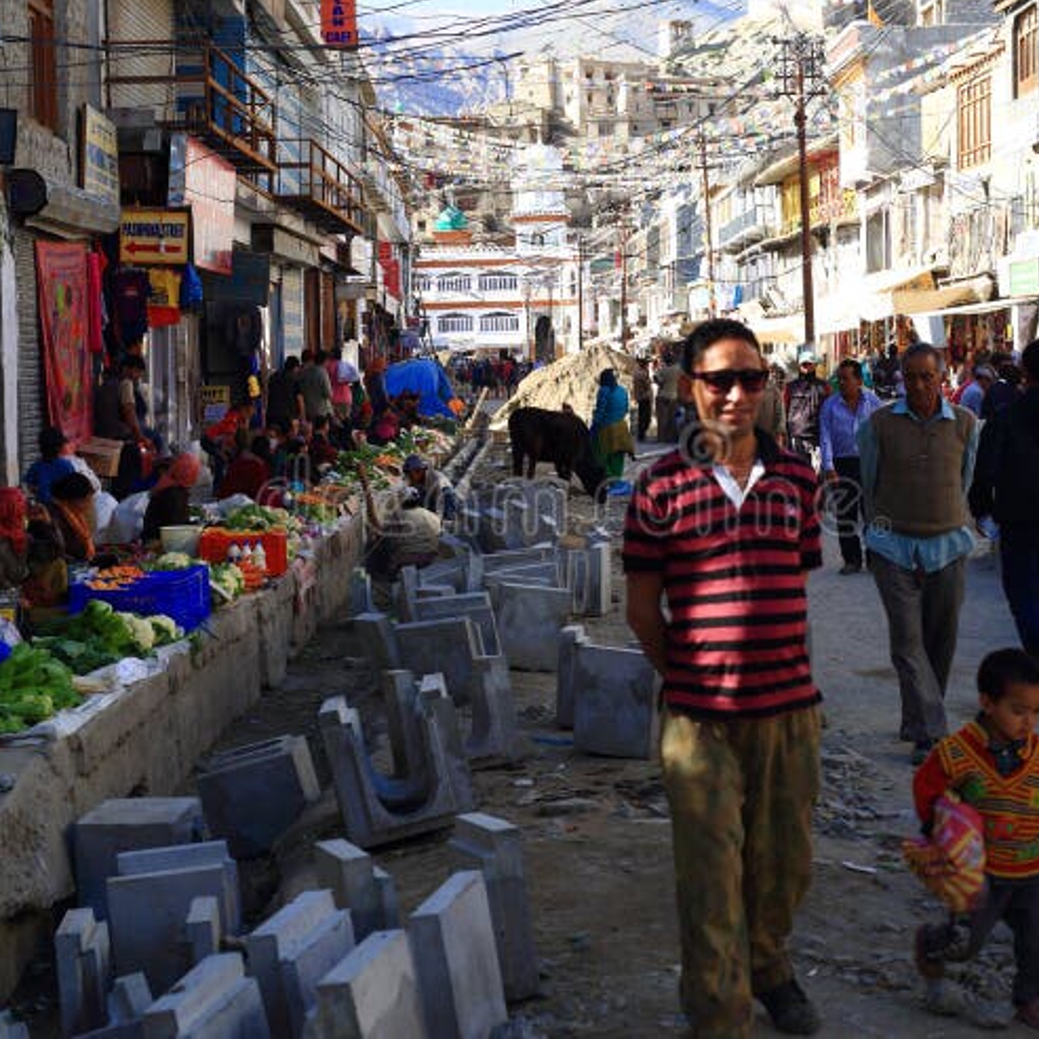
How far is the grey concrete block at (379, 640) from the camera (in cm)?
933.6
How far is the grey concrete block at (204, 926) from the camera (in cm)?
469.9
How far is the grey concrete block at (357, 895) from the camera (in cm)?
483.2
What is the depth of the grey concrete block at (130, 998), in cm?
446.5
